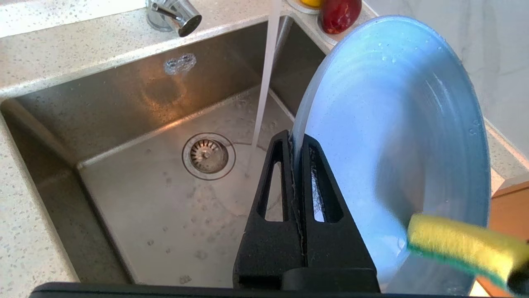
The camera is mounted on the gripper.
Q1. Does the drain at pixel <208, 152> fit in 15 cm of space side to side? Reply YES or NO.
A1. YES

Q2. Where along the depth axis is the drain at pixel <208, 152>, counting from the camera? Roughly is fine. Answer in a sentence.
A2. The z-distance from the camera to the drain at pixel <208, 152> is 0.57 m.

